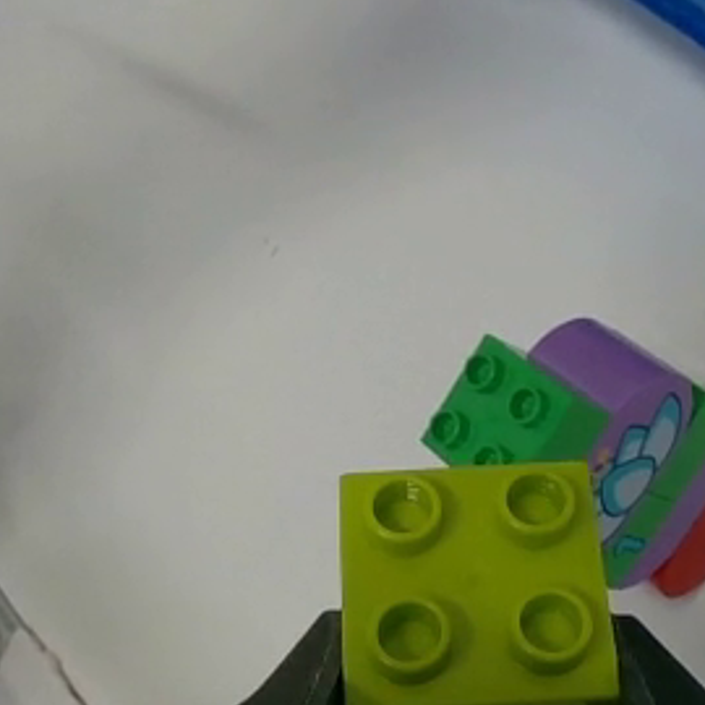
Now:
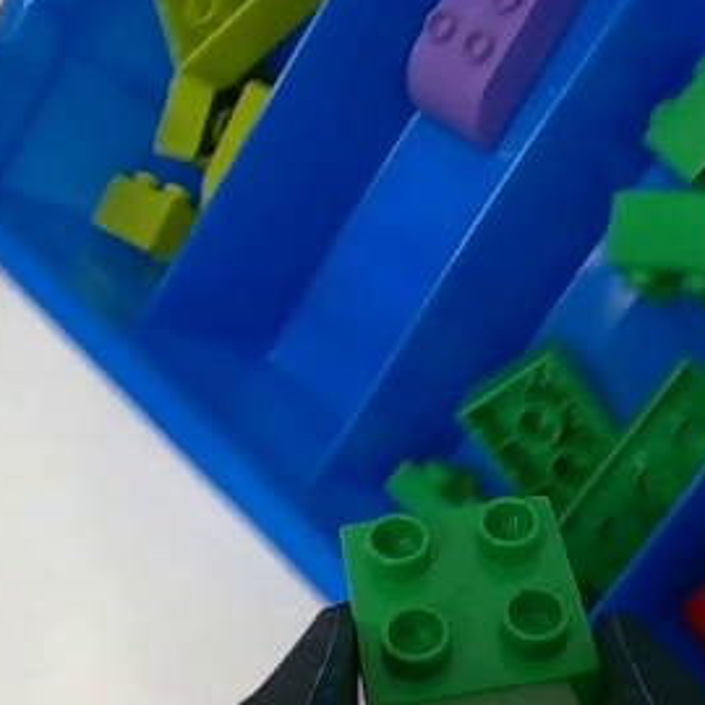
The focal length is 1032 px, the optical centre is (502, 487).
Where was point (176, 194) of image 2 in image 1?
out of view
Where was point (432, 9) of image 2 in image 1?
out of view
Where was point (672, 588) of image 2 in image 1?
out of view
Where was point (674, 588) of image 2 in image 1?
out of view
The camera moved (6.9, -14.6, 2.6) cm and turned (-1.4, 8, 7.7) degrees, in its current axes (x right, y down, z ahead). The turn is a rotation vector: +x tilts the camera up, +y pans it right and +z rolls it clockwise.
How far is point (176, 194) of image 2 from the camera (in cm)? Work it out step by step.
Match in image 1: out of view, so can't triangulate
Estimated depth ≈ 32.9 cm
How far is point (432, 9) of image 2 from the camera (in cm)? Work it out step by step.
Match in image 1: out of view, so can't triangulate
Estimated depth ≈ 31.0 cm
